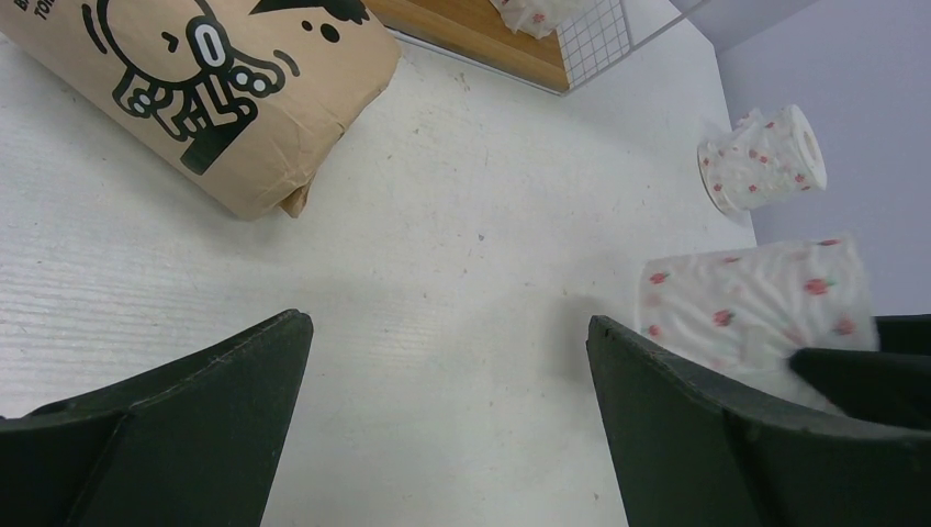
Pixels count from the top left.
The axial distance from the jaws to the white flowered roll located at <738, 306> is 6.7 cm.
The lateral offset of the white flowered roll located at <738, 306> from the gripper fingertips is 15.4 cm right.
